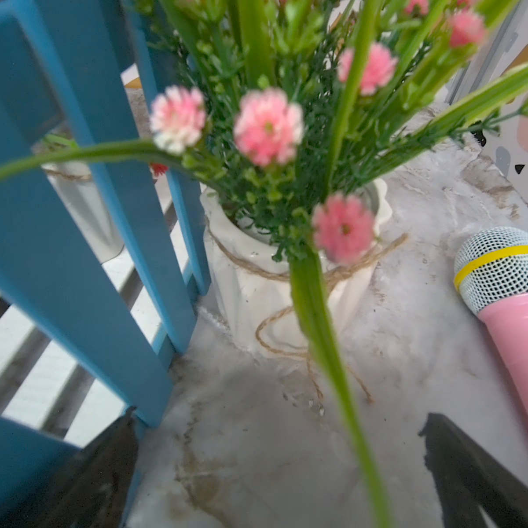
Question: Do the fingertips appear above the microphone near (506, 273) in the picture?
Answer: No.

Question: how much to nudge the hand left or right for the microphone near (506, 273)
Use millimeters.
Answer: 122 millimeters to the right.

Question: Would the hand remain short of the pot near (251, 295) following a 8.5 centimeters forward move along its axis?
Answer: No.

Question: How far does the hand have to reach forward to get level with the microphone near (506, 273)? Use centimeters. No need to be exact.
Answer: 8 centimeters.

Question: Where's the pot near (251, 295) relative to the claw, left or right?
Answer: Left.

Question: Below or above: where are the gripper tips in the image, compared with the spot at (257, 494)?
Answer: Above.

